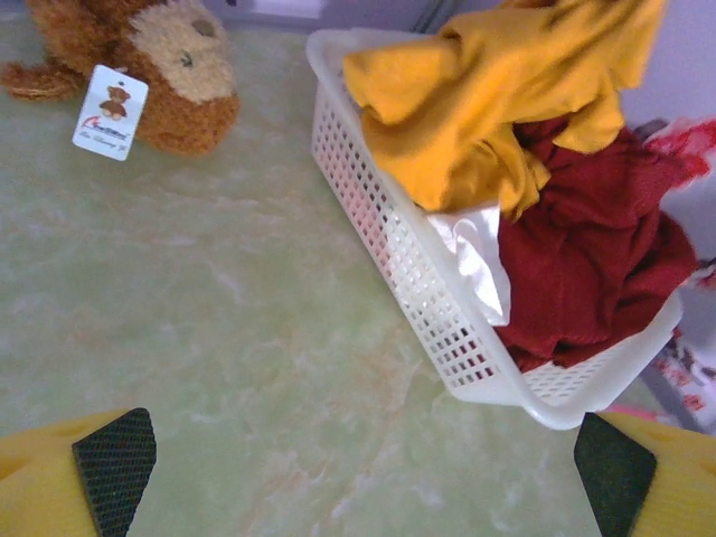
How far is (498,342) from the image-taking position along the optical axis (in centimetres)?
27.6

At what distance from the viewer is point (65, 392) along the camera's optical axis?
0.820ft

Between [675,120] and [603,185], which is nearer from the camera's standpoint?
[603,185]

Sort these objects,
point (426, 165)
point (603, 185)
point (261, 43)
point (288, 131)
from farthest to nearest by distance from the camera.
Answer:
1. point (261, 43)
2. point (288, 131)
3. point (603, 185)
4. point (426, 165)

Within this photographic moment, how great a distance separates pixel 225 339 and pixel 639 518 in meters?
0.272

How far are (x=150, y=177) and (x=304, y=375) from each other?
19.4 centimetres

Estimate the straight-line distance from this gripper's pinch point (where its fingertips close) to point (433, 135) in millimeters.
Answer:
191

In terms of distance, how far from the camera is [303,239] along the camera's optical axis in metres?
0.379

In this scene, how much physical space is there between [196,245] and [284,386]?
0.124m

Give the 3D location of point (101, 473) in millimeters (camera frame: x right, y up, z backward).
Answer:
(-46, -37, -77)

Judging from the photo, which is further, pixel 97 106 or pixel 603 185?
pixel 603 185

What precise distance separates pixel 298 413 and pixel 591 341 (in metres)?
0.235

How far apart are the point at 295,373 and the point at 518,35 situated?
254 millimetres

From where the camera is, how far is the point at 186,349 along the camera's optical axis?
0.957 ft

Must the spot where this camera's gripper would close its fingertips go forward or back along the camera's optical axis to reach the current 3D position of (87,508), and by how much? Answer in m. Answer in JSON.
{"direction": "back", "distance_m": 0.021}

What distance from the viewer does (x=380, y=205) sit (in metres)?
0.342

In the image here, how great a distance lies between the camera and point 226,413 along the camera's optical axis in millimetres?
284

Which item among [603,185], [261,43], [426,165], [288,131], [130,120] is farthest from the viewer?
[261,43]

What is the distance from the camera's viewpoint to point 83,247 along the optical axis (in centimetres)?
29.3

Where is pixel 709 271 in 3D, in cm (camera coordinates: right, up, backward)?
(38.9, -0.3, -48.1)

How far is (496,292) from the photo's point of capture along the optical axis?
0.277m

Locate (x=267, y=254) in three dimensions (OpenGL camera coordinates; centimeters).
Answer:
(-7.3, 1.1, -35.6)

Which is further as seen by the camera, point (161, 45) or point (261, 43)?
point (261, 43)

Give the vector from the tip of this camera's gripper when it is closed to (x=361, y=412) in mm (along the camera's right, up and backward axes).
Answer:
(2, -78, -232)

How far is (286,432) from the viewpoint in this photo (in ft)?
0.970

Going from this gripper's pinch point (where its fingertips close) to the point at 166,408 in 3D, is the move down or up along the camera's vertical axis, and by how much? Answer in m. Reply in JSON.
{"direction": "down", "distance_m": 0.057}

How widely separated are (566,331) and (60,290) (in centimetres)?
35.5
